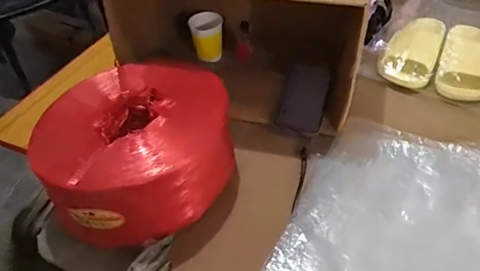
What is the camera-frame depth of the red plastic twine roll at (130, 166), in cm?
60.9
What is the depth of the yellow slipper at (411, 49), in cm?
84.4
